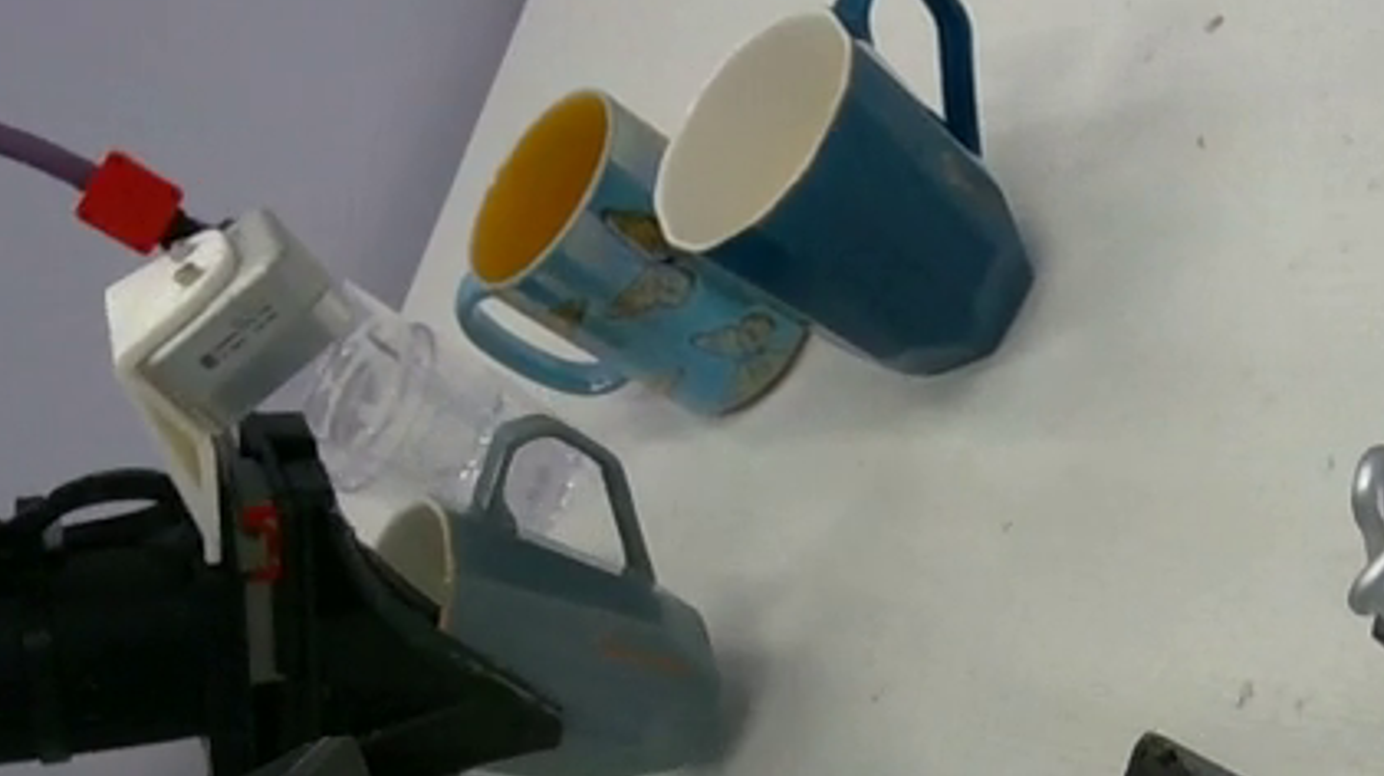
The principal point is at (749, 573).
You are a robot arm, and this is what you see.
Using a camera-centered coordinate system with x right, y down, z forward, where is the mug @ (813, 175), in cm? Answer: (1.8, -11.1, 36.2)
